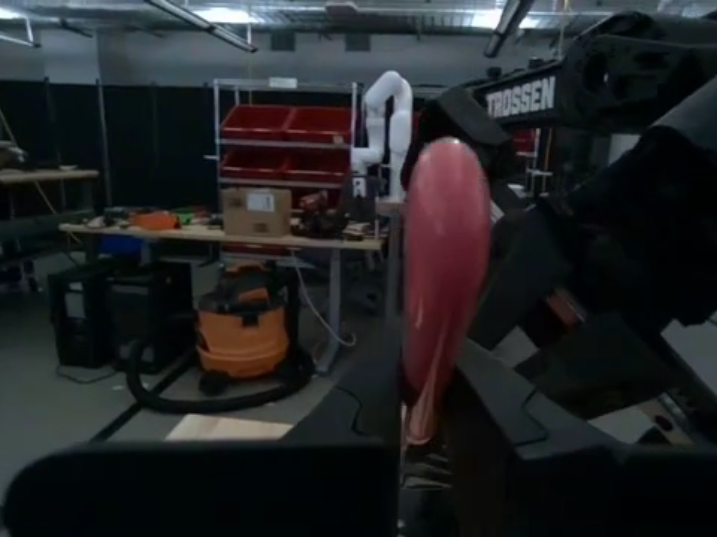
Less than 0.25 feet between the lens and the spot at pixel (457, 243)? Answer: yes
I need to know: is the spot at pixel (138, 121) nearer the camera than the spot at pixel (295, 202) is? Answer: no
Report the depth value at the spot at pixel (157, 173). A rough figure will do. Answer: 15 feet
